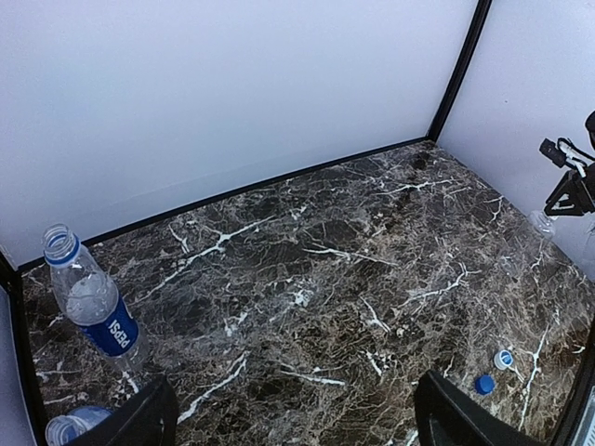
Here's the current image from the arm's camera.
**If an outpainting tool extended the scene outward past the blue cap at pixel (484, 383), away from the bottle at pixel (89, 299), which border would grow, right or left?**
right

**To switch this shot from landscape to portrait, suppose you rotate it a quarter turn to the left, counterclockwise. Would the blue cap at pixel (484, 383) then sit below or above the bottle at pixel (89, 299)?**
above

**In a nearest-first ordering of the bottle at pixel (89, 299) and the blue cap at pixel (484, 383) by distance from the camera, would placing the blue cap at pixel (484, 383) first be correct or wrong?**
wrong

